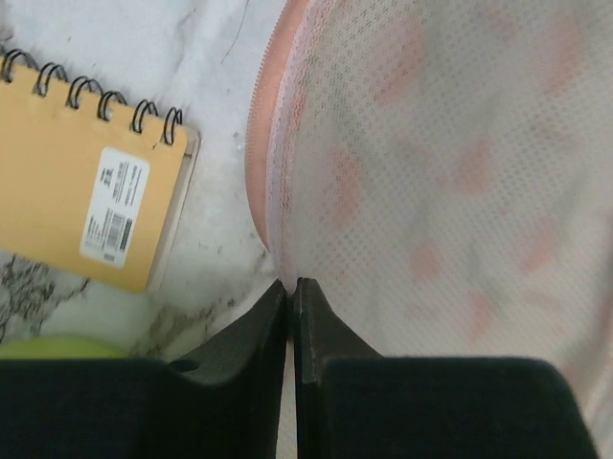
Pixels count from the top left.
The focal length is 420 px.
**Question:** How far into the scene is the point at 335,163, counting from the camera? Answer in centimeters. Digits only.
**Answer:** 16.1

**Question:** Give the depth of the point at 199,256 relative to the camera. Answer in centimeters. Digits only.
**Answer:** 19.3

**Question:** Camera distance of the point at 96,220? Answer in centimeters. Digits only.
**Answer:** 17.7

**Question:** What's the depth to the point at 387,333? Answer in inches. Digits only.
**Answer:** 7.5

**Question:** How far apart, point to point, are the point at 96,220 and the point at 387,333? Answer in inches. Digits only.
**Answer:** 5.4

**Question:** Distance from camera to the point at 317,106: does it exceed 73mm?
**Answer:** Yep

